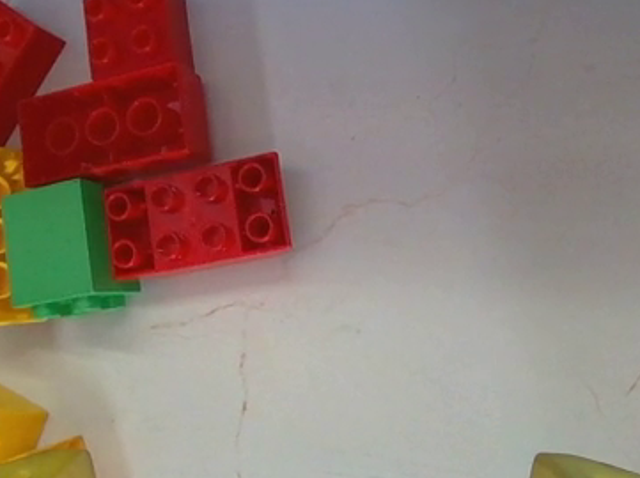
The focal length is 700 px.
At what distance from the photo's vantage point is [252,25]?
0.811 ft

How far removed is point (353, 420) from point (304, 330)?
3.4 cm

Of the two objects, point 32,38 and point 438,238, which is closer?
point 438,238

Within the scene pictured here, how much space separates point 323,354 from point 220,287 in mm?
43

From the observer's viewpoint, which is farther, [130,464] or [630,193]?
[130,464]

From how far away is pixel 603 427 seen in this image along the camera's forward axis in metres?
0.209

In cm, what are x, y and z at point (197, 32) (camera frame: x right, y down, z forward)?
(-4.5, -7.5, 25.3)

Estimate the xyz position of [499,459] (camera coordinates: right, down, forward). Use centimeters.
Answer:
(5.5, 6.8, 21.6)

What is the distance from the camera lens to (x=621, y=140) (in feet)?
0.701

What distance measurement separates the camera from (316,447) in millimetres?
230

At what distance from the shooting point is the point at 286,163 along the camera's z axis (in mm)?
240

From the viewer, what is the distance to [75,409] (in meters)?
0.254

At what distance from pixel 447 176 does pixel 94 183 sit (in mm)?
117

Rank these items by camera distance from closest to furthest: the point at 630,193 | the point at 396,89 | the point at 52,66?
the point at 630,193, the point at 396,89, the point at 52,66

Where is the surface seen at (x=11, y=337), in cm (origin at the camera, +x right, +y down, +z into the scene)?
(-11.8, 3.8, 26.3)

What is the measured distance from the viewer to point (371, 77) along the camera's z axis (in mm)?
235

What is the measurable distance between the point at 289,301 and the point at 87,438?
92 millimetres

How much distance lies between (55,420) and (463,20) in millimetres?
203

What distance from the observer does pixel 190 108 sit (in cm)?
23.2

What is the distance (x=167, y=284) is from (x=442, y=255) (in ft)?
0.318

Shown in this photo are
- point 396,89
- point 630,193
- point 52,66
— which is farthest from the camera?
point 52,66

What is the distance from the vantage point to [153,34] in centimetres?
23.1

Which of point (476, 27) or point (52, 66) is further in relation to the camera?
point (52, 66)
